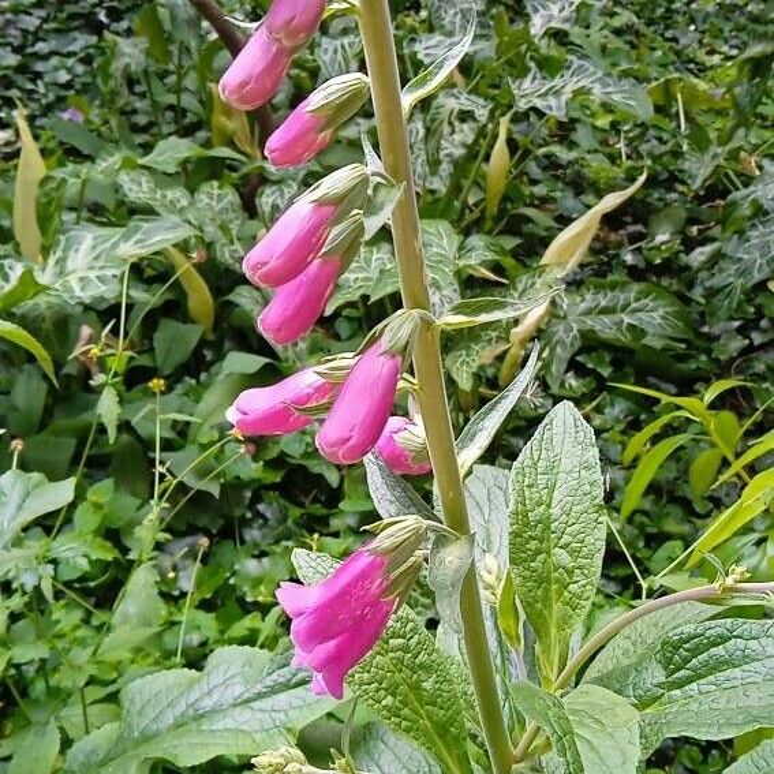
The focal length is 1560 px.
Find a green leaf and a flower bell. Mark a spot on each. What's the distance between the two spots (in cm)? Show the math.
Green leaf: at (557, 530), depth ~ 49.6 cm
Flower bell: at (352, 604), depth ~ 41.8 cm
Offset in the image plane ~ 6.5 cm
Depth offset = 49.6 - 41.8 = 7.8 cm
Total distance = sqrt(offset in the image plane**2 + depth offset**2) = sqrt(6.5**2 + 7.8**2) = 10.2 cm
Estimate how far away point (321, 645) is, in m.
0.419
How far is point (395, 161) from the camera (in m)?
0.411
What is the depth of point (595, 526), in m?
0.494
